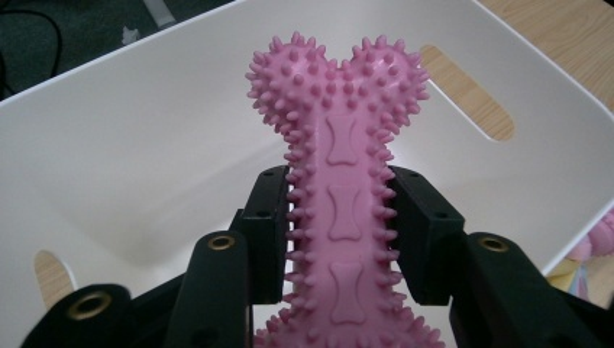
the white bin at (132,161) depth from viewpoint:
20.0 centimeters
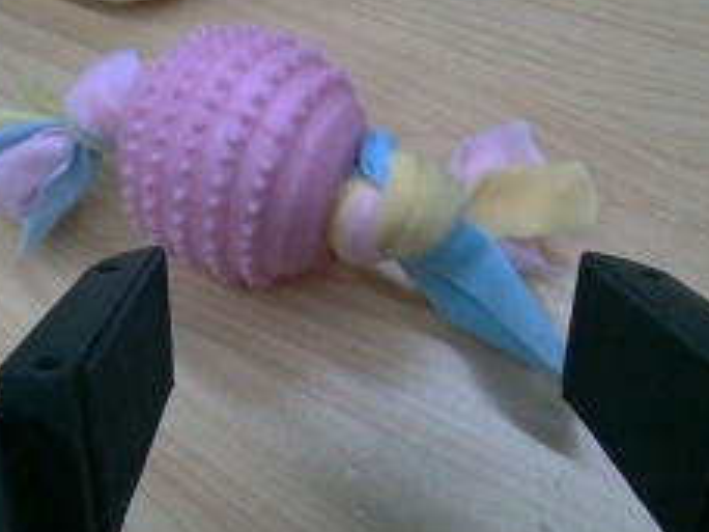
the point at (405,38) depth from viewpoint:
21.6 centimeters
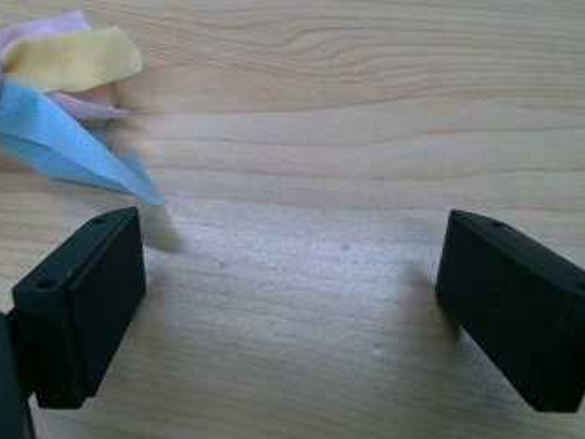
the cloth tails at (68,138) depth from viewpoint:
9.5 centimeters
